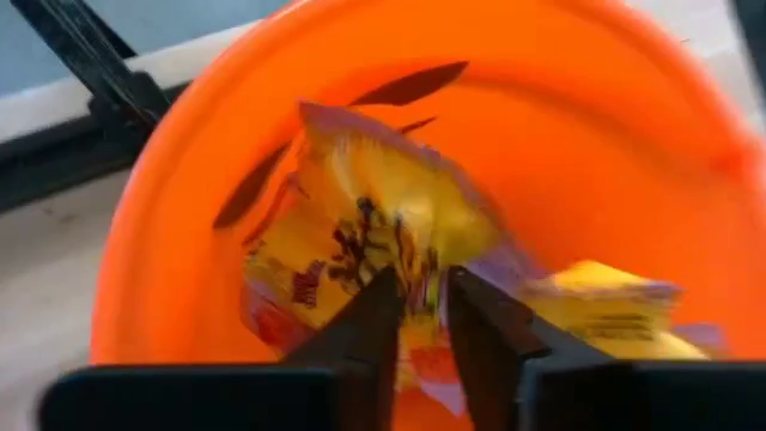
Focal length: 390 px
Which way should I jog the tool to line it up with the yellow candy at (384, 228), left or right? left
